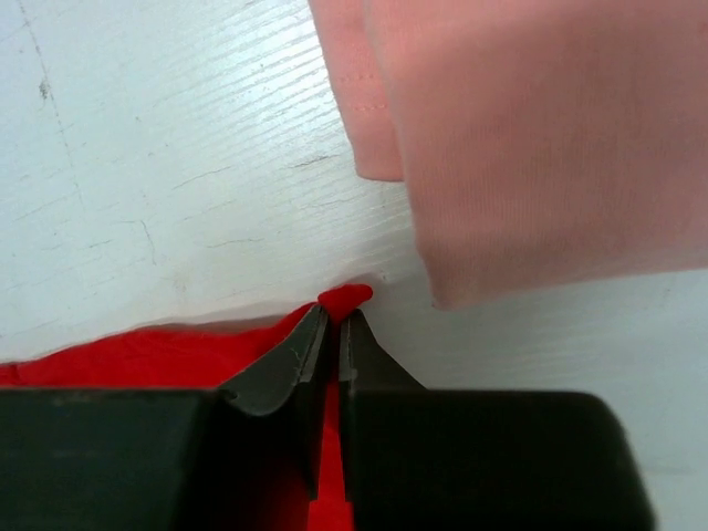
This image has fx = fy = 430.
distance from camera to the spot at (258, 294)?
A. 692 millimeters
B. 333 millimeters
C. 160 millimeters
C

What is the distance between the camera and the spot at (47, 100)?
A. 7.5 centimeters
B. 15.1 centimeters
B

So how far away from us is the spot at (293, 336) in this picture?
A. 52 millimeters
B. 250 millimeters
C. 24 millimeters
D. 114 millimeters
D

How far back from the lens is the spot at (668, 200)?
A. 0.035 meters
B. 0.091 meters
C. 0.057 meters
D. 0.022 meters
B

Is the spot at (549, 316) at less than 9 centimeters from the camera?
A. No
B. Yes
A

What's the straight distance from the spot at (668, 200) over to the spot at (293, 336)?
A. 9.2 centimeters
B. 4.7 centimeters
A

